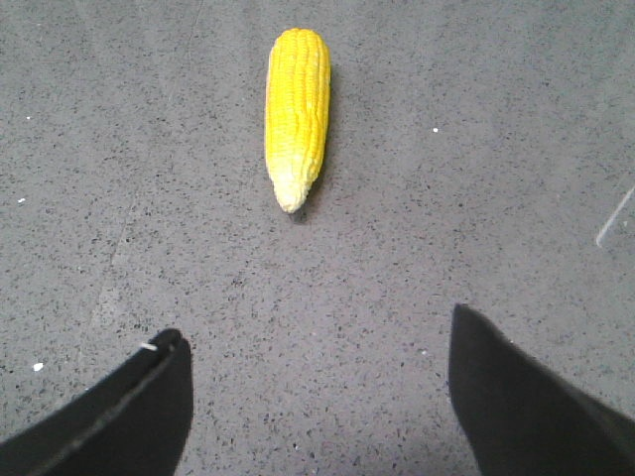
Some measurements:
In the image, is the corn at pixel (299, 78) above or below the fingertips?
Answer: above
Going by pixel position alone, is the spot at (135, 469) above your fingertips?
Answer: no
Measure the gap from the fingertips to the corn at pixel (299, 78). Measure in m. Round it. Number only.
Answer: 0.29
